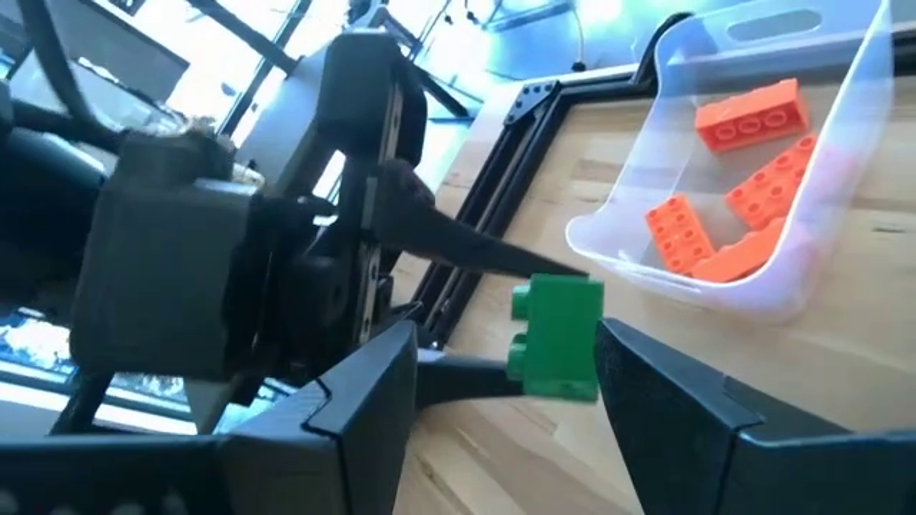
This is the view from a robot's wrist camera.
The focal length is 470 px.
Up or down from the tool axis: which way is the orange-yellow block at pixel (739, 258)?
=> down
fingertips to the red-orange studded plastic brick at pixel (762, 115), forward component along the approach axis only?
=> 26cm
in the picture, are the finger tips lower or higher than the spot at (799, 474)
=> higher
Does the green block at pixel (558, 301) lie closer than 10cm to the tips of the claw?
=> yes
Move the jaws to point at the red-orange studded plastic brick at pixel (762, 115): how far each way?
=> 20cm to the right / 4cm up
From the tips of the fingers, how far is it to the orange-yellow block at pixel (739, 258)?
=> 24cm
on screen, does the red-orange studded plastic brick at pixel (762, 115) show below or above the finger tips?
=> above
